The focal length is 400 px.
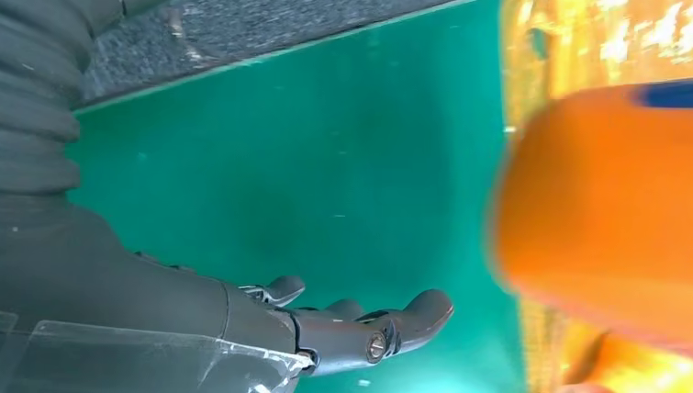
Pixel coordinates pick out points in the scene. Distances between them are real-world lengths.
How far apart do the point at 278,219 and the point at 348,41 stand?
8.4cm

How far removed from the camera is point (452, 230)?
0.227 m

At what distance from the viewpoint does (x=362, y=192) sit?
19.4 centimetres

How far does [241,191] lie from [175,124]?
0.037 m

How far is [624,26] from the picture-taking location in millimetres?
245

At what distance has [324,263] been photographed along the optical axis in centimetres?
19.6

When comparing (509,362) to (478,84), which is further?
(509,362)

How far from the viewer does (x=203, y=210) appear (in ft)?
0.538

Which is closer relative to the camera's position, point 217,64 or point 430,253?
point 217,64

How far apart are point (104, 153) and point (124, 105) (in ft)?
0.063

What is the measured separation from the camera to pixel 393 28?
0.590 feet

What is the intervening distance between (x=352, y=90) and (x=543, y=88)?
121mm

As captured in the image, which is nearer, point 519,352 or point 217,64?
point 217,64

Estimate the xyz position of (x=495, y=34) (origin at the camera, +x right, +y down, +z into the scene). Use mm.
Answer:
(77, -83, 204)

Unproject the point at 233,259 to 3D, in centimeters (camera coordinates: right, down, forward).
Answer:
(-5.0, 2.8, 17.5)

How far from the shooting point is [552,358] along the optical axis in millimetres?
304

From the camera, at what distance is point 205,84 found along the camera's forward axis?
5.99 inches

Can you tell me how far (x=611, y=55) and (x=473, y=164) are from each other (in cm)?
12.3

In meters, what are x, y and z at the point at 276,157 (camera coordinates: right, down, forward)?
(-0.030, -0.017, 0.171)

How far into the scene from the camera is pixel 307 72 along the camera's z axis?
0.550ft

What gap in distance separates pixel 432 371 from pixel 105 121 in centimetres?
22.9
